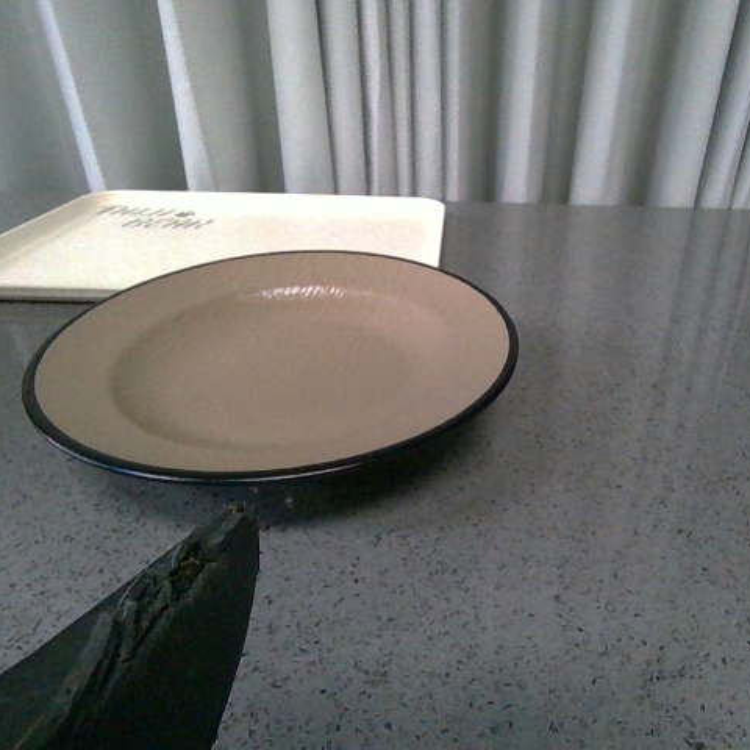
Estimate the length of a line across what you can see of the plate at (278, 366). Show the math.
Physical size ~ 21.2 cm
Opposite edges: (24, 383), (517, 350)
Apparent size = sqrt((517 - 24)**2 + (383 - 350)**2) = 494 px
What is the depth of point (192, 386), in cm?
31.4
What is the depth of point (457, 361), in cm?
30.4
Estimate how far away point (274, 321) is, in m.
0.367
